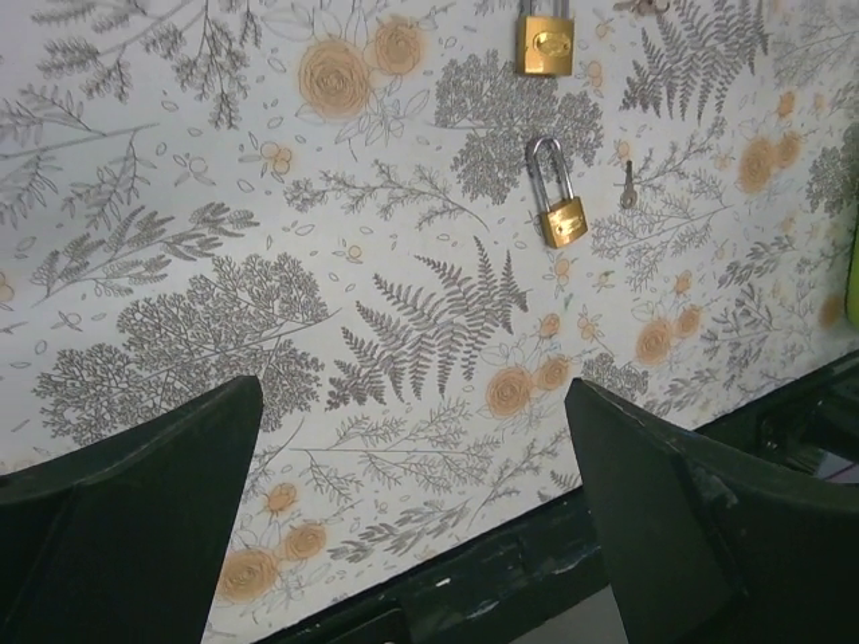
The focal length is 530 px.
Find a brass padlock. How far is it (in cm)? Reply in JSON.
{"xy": [561, 220], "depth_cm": 35.7}
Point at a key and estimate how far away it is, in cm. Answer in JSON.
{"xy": [627, 197], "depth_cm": 38.7}
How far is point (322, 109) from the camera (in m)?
0.28
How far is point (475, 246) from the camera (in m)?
0.34
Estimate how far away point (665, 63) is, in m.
0.37
